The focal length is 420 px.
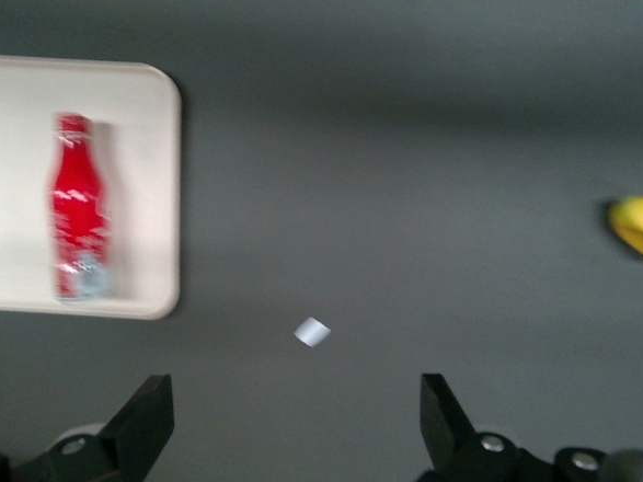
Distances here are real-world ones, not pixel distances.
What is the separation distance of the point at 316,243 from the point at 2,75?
1.234ft

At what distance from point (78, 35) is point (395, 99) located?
33.8cm

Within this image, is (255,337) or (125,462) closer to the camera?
(125,462)

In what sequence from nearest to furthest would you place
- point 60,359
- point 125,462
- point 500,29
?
point 125,462, point 500,29, point 60,359

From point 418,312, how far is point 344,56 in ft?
0.942

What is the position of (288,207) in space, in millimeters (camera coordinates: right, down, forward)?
(-36, -36, 456)

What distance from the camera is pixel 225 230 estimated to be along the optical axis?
1.511ft

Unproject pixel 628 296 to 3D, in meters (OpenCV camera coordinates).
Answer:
(0.343, 0.062, 0.470)

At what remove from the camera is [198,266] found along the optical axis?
466 millimetres

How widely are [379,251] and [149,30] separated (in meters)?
0.336

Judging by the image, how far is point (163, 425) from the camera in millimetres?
134

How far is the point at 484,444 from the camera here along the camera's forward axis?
0.095 meters

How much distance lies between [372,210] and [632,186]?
282 millimetres

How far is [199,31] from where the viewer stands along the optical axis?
0.431m

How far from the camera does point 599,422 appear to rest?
0.491 m

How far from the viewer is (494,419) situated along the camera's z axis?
1.607ft

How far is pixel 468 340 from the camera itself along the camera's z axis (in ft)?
1.564

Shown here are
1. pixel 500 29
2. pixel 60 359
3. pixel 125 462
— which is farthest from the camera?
pixel 60 359

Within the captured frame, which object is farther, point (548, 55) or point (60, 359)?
point (60, 359)

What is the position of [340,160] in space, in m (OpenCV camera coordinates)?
(0.020, -0.086, 0.450)

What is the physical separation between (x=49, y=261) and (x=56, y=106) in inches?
6.66

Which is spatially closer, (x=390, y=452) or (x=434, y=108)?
(x=434, y=108)

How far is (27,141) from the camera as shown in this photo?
1.471 ft
